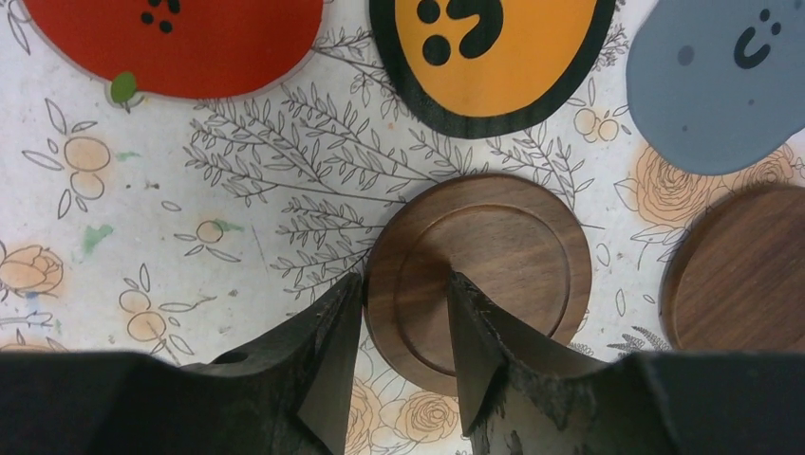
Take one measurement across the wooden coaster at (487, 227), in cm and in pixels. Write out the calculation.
Physical size ≈ 8.9 cm
Edges: (368, 326), (580, 228)
Size in pixels = √((580 - 368)² + (326 - 228)²) = 234 px
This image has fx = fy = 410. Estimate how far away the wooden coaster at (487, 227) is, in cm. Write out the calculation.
Distance = focal length × physical size / size in pixels = 410 × 8.9 / 234 = 15.6 cm
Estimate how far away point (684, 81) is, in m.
0.153
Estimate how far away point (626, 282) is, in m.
0.172
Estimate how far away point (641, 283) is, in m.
0.173
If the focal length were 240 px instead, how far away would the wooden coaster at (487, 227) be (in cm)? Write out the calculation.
Distance = focal length × physical size / size in pixels = 240 × 8.9 / 234 = 9.1 cm
